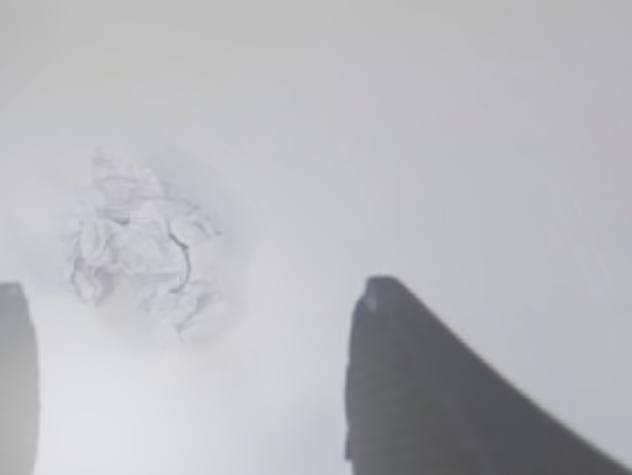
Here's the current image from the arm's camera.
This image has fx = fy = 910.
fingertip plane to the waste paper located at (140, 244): 22.2 centimetres.
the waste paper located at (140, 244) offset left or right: 1.5 centimetres to the left.
